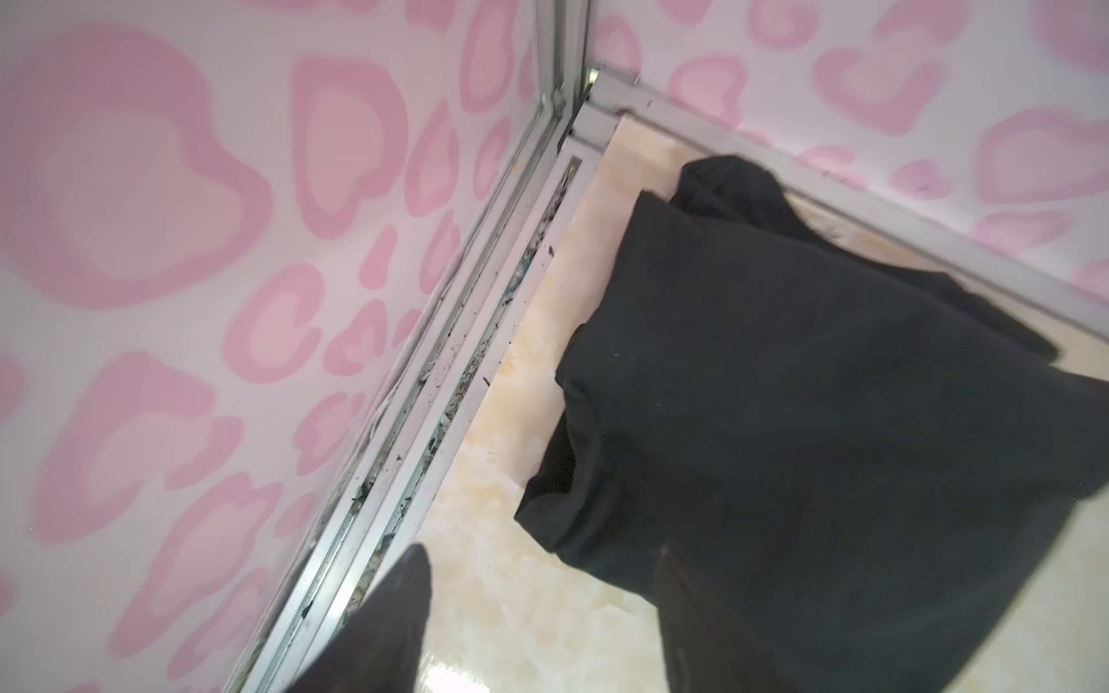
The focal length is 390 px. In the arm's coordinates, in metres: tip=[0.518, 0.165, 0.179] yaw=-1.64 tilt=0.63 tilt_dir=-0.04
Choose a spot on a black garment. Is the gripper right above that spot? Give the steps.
Black garment: pixel (818, 420)
Spot straight below the gripper: (543, 473)
Offset right in the image ≈ 0.152 m
Offset up in the image ≈ 0.031 m
Image right, in the arm's axes = (cos(yaw), sin(yaw)) = (cos(-1.64), sin(-1.64)) = (-0.069, -0.998)
Image up, in the arm's axes = (-sin(yaw), cos(yaw)) = (0.998, -0.069)
Move = offset right * image right + offset up * image up = 0.152 * (-0.069, -0.998) + 0.031 * (0.998, -0.069) = (0.020, -0.154) m
Goal = tip + move = (0.518, 0.165) + (0.020, -0.154) = (0.538, 0.011) m
Length of the move = sqrt(0.020^2 + (-0.154)^2) = 0.155 m
Lined up (within 0.02 m)? 0.155 >= 0.02, so no
